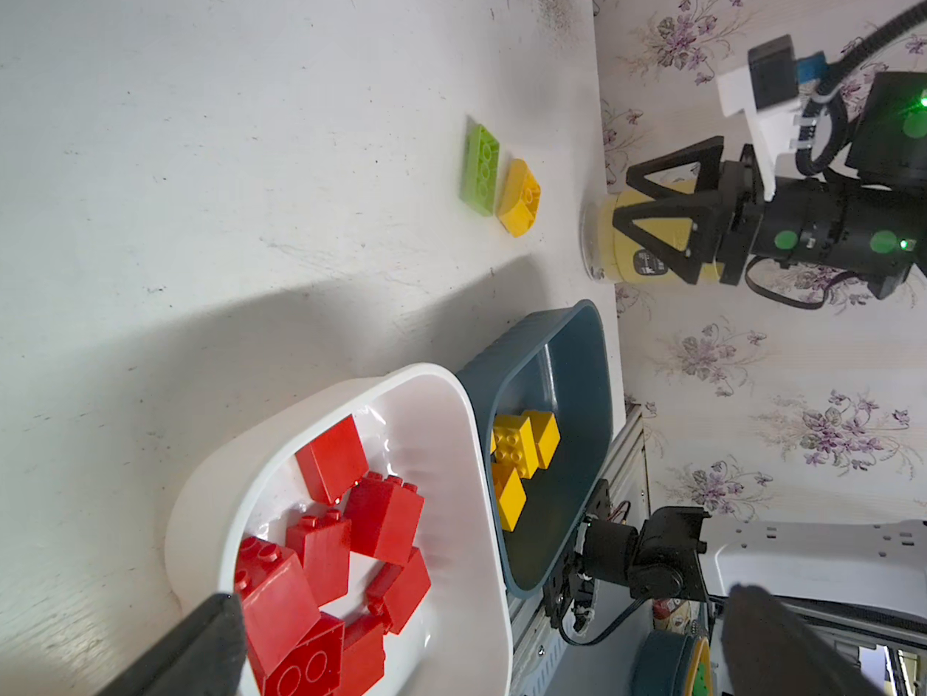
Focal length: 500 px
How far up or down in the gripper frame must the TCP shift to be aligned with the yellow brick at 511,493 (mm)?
211 down
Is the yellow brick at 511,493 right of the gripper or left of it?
right
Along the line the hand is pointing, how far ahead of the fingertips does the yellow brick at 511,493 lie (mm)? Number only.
254
